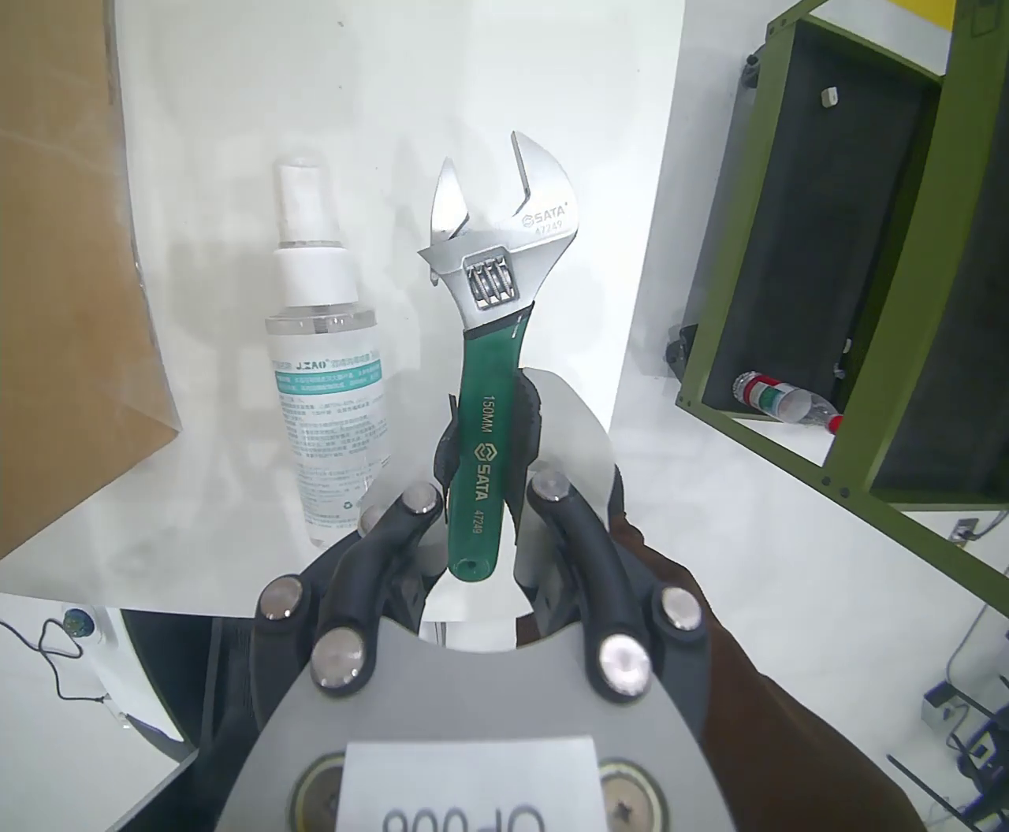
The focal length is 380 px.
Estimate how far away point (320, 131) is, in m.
0.136
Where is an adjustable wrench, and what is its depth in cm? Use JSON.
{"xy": [493, 260], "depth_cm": 10.6}
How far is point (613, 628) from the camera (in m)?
0.060
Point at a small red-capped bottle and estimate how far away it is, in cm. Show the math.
Location: (781, 397)
Edge pixels: (779, 422), (793, 385)
Span in the image = √((793 - 779)² + (422 - 385)²) = 40 px
Real span ≈ 6.7 cm
Depth = focal length × real span / span in the image = 380 × 6.7 / 40 = 63.6 cm
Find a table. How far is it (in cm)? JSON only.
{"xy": [590, 80], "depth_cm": 13.7}
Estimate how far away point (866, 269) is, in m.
0.672
